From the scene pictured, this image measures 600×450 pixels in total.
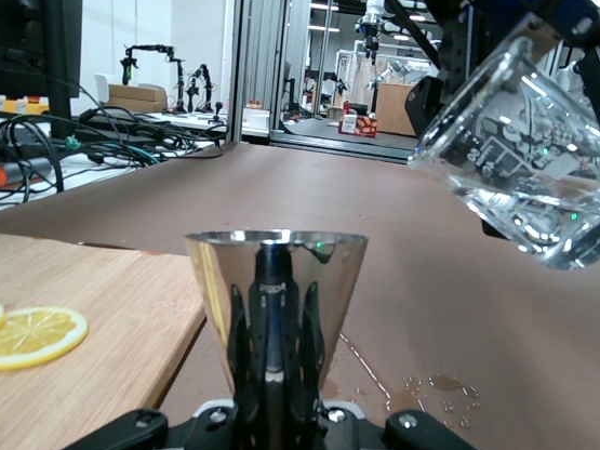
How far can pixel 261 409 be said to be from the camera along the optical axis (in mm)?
96

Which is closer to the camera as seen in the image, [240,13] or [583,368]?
[583,368]

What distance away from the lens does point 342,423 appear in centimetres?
11.4

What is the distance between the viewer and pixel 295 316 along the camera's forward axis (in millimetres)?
94

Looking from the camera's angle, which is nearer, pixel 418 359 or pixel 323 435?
pixel 323 435

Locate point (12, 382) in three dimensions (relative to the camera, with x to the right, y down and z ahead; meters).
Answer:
(-0.138, 0.076, 0.203)

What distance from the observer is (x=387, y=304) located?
36.6 cm

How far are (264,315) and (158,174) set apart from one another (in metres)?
0.740

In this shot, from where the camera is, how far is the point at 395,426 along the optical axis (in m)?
0.110

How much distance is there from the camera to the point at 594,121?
0.193 metres

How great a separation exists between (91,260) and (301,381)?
304mm

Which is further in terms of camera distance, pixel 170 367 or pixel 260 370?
pixel 170 367

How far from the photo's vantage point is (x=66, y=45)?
0.874m

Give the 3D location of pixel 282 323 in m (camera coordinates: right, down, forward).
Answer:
(-0.004, 0.022, 0.094)

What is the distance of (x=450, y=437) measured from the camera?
10.7 centimetres

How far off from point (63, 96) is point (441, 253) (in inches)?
32.07

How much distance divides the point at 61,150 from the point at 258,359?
84.2 centimetres

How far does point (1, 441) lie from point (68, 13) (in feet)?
3.439

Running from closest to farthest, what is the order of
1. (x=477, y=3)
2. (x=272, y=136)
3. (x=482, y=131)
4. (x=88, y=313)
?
(x=482, y=131), (x=477, y=3), (x=88, y=313), (x=272, y=136)

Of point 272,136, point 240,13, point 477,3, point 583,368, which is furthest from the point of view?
point 272,136

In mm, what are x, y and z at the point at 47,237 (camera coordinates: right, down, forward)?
(-252, 13, 422)

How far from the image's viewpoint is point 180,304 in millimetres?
295

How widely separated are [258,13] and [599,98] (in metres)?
1.329
